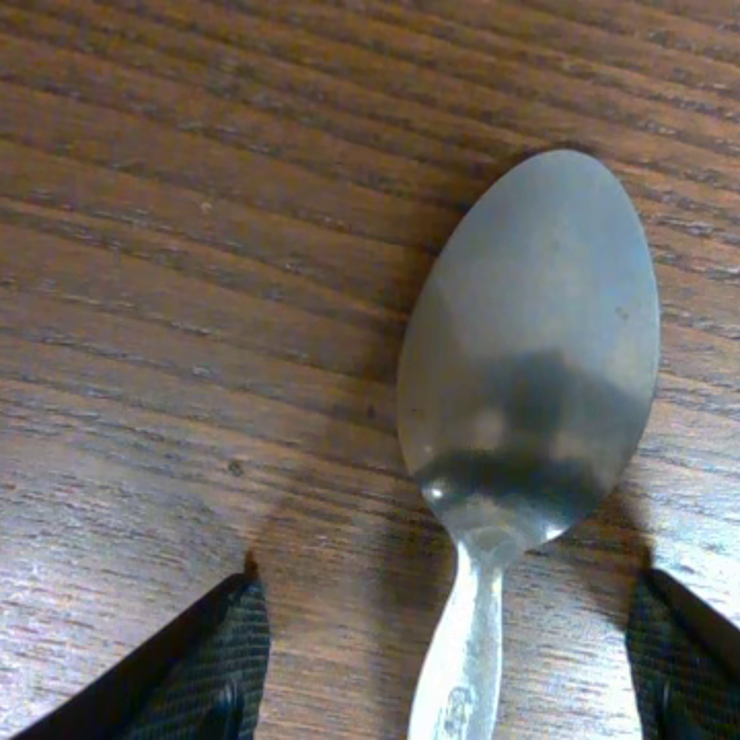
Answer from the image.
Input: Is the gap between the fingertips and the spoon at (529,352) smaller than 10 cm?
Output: yes
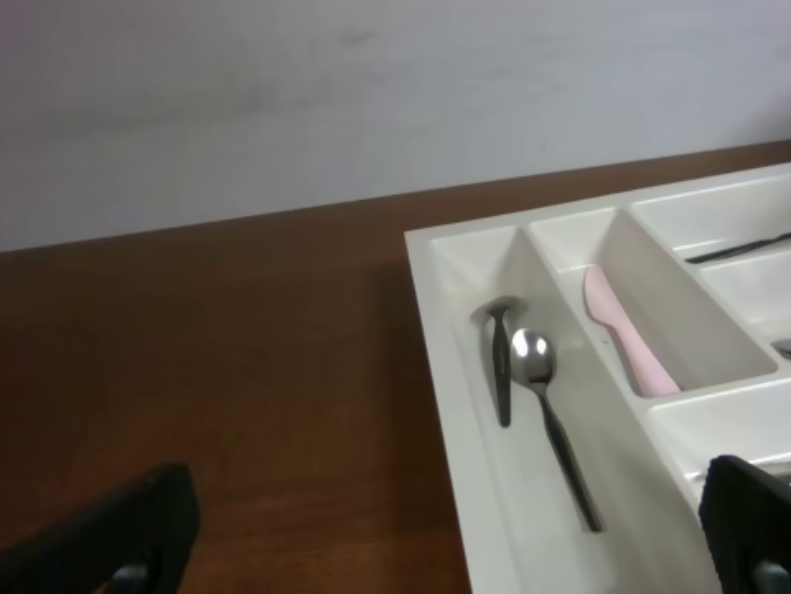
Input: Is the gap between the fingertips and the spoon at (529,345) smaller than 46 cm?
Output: yes
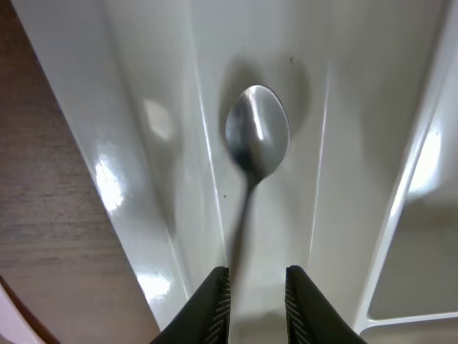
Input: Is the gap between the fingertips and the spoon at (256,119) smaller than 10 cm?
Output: yes
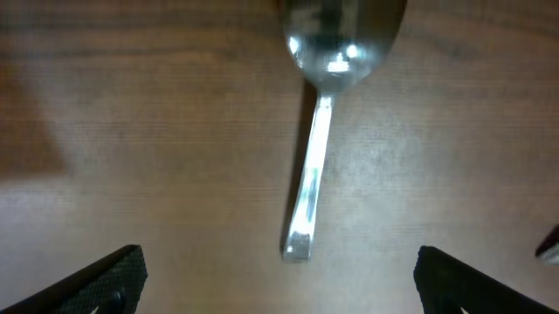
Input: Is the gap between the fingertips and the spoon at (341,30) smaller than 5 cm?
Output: no
